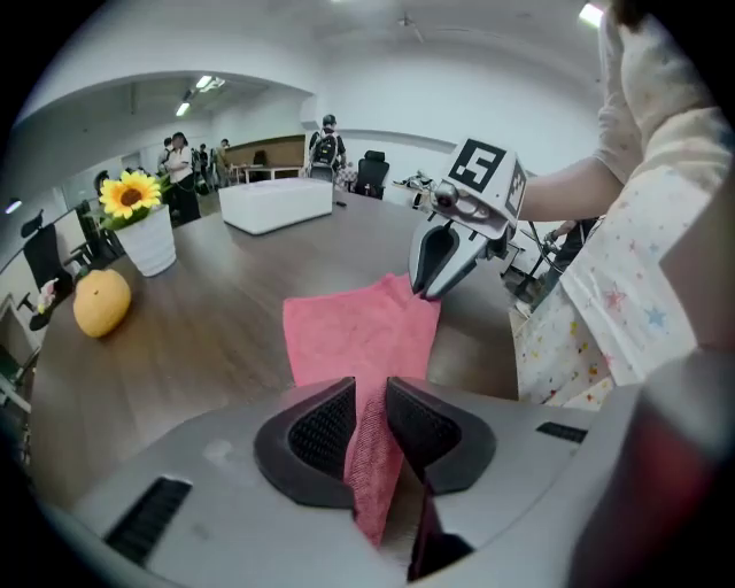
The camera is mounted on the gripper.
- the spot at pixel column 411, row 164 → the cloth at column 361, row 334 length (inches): 115.8
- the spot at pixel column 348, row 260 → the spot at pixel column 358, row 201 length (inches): 19.9
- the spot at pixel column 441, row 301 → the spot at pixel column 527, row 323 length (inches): 5.3
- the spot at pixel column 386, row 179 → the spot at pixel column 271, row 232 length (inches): 110.1
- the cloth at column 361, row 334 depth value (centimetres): 17.5
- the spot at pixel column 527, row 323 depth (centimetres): 20.1
